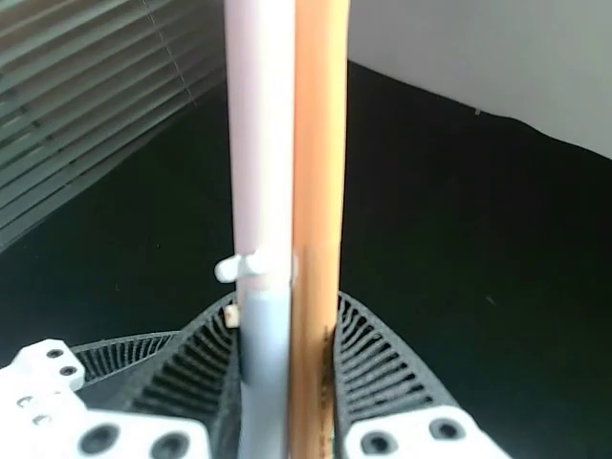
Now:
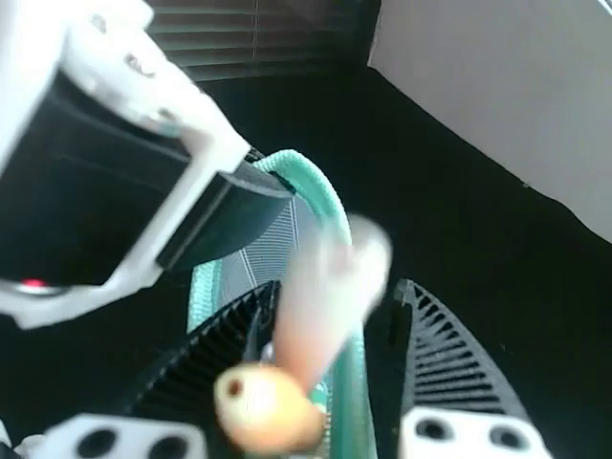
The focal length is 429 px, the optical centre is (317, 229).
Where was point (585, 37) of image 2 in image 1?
[472, 42]
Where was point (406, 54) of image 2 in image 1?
hidden
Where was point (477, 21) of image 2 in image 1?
[381, 56]
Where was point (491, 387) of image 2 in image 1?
on the gripper
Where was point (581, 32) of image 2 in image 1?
[467, 39]
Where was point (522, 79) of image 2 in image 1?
[439, 91]
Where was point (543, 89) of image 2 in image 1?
[459, 93]
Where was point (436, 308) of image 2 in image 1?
on the gripper
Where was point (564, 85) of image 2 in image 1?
[474, 85]
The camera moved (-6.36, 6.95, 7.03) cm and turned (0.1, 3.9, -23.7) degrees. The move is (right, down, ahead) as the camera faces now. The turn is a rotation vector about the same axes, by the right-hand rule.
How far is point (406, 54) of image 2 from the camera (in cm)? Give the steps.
In image 1: hidden, so can't triangulate
Depth ≈ 66.8 cm
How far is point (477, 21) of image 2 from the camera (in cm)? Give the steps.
In image 1: (381, 56)
Lens distortion: small
Without the rotation = (381, 56) rotated by (-0.1, -3.9, 23.7) degrees = (415, 93)
Shift in y = 93 - 21 = 72 px
Pixels from centre = 93 - 229 = -136 px
Depth = (focal length * move down - pixels from centre * move ahead) / shift = (429 * 6.95 - (-136) * 7.03) / 72 = (2981.55 - (-956.08)) / 72 = 3937.63 / 72 = 54.7 cm
